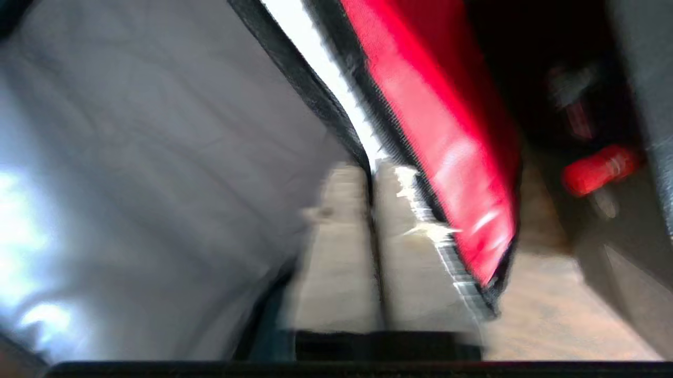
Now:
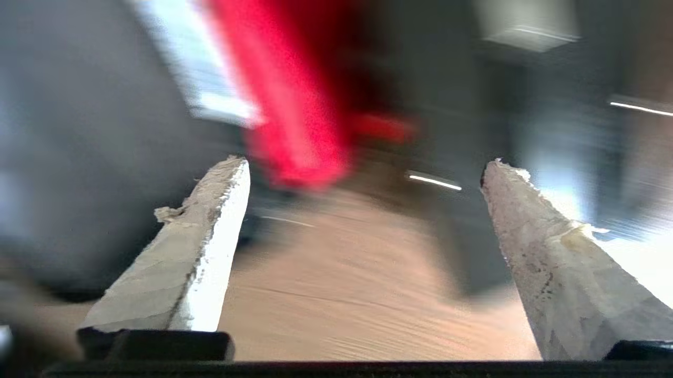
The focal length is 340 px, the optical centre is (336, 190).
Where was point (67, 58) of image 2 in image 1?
[151, 133]
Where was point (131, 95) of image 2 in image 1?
[221, 162]
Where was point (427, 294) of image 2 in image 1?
[591, 345]
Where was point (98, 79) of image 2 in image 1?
[184, 150]
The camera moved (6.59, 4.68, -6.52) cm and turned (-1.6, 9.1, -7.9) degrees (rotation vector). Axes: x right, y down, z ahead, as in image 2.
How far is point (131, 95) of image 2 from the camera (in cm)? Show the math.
In image 1: (221, 162)
Lens distortion: small
Without the rotation = (221, 162) rotated by (1.6, -9.1, 7.9) degrees = (163, 130)
Disparity in y = 130 - 95 = 35 px
Pixels from centre = 130 - 190 = -60 px
Depth = (focal length * move down - pixels from centre * move ahead) / disparity = (340 * 4.68 - (-60) * (-6.52)) / 35 = (1591.2 - 391.2) / 35 = 1200 / 35 = 34.3 cm
